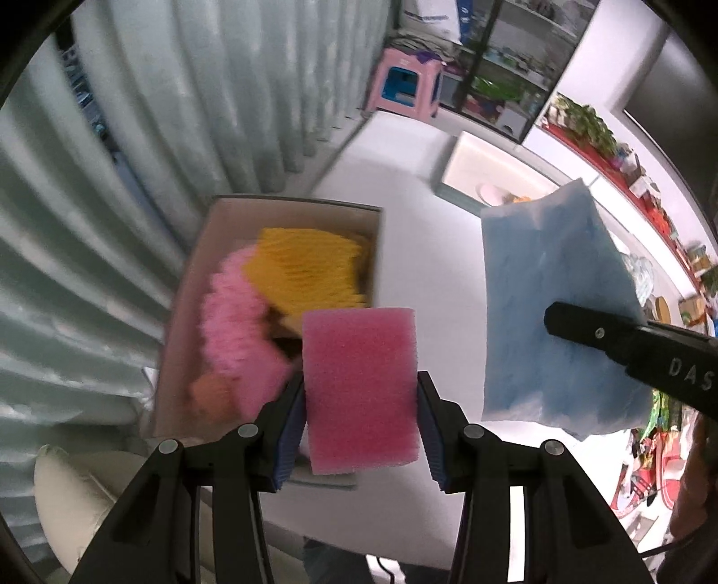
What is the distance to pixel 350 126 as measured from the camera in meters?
1.302

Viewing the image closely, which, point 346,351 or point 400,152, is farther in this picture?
point 400,152

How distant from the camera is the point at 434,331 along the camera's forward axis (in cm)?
34.1

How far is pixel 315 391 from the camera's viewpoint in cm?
10.9

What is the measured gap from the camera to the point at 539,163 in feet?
4.594

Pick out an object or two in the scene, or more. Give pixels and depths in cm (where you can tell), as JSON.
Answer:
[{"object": "yellow mesh foam net", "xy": [310, 265]}, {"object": "open cardboard box", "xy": [211, 252], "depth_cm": 27.3}, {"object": "pink foam sponge", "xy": [359, 387], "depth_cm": 11.0}]

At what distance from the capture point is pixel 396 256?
0.370m

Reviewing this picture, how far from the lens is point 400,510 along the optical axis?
0.839 ft

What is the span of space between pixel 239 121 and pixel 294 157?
0.437 metres

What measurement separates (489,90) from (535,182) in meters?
1.318

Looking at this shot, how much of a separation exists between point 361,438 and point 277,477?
4.8 centimetres

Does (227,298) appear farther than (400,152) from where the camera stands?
No

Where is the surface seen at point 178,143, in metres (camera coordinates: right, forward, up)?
(-0.408, 0.445, 0.368)

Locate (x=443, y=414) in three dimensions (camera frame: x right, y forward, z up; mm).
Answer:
(29, 87, -37)

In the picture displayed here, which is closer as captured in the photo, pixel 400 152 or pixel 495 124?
pixel 400 152

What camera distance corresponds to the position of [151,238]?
445 mm

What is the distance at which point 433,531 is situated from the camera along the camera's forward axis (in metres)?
0.247

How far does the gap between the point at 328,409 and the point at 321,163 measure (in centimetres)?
129.0
